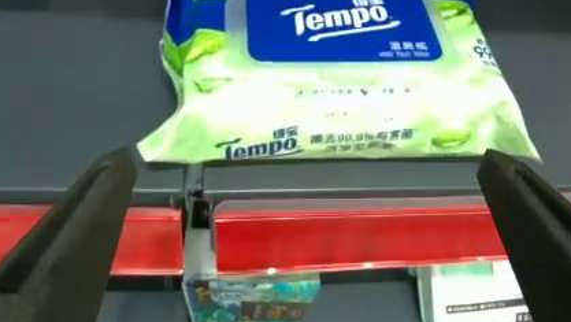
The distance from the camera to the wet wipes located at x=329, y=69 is 217 mm.
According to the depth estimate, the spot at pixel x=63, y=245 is 84 mm from the camera.
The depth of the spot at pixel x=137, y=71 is 266 mm.
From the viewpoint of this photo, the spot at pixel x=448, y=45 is 230 mm away.
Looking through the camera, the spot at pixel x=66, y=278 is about 82 mm away.
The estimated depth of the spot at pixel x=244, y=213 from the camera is 225 mm.
